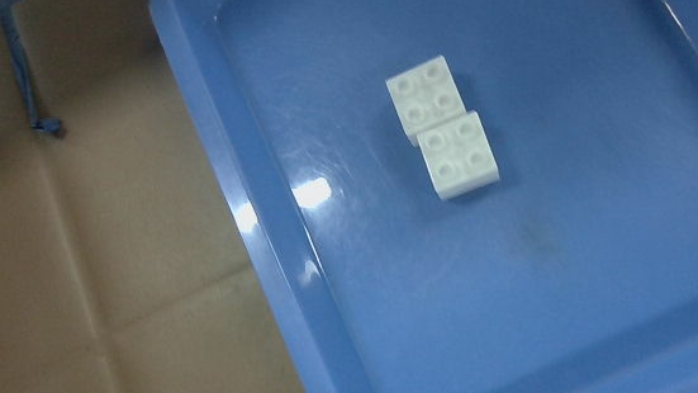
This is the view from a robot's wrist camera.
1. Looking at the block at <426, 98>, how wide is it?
About 3.1 centimetres.
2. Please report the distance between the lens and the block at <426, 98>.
About 29.1 centimetres.
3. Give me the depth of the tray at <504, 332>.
About 28.8 centimetres.
